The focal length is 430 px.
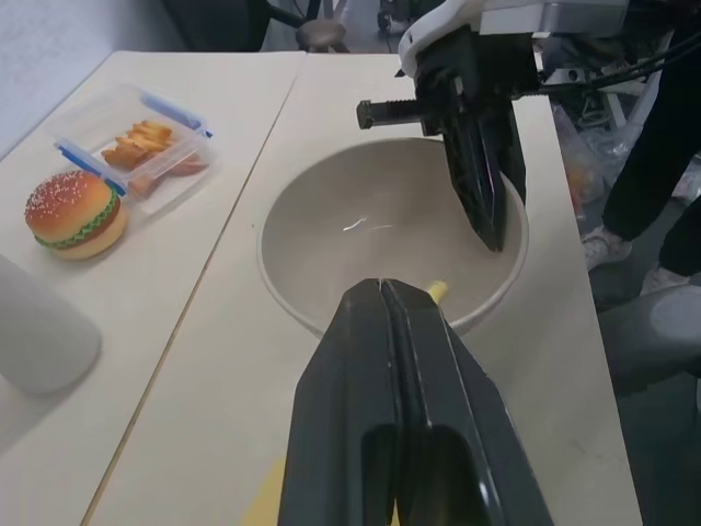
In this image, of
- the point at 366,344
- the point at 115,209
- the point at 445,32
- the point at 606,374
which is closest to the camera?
the point at 366,344

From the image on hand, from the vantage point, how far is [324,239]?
0.849 ft

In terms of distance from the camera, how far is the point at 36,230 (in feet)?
1.379

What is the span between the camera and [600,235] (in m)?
1.099

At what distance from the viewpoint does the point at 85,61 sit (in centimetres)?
73.2

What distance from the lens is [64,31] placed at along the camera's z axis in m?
0.687

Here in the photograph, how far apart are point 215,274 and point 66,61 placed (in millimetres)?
537

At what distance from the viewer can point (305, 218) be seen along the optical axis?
0.251 metres

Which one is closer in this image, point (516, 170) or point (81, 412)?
point (516, 170)

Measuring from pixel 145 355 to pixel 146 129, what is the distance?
1.042 feet

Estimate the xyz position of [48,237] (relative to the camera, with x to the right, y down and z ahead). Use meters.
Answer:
(-0.297, -0.026, 0.421)

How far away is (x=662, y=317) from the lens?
45.9cm

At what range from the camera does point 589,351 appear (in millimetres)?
351

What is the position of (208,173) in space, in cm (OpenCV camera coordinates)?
(-17.5, -11.2, 53.5)

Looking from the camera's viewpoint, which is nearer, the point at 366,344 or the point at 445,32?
the point at 366,344

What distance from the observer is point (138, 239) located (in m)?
0.474

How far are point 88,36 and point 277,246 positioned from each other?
2.469ft

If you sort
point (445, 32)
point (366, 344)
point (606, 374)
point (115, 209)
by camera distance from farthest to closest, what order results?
point (115, 209), point (606, 374), point (445, 32), point (366, 344)

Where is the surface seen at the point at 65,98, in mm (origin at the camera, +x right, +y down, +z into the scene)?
(-465, -272, 698)

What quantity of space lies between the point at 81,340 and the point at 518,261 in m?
0.349

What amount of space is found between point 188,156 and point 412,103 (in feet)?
1.236

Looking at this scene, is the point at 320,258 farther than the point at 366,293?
Yes

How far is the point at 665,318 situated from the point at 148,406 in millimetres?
519
